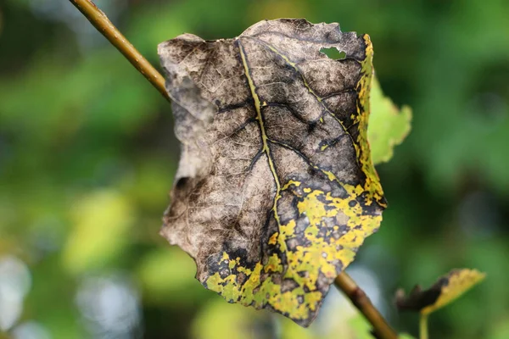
Comparing the spot at pixel (342,139) with the curled leaf tip, the nearer to the camera is the spot at pixel (342,139).
The Euclidean distance from the decayed leaf tissue seen at (271,162) to the curled leaf tip seen at (439,291) measures 0.063 m.
The spot at pixel (231,238) and the small green leaf seen at (386,125) sit about 0.080 m from each other.
The camera's distance to the decayed leaf tissue comes out to 0.180 m.
The distance between the lens and the small green leaf seen at (386,125) is 0.240 m.
From where the picture was taken, the spot at pixel (231,238) is about 0.178 m away.
The range from the camera to the spot at pixel (261,99) is 0.179 m.
Along the camera's viewing axis, the spot at pixel (310,280) is 0.174 m out.
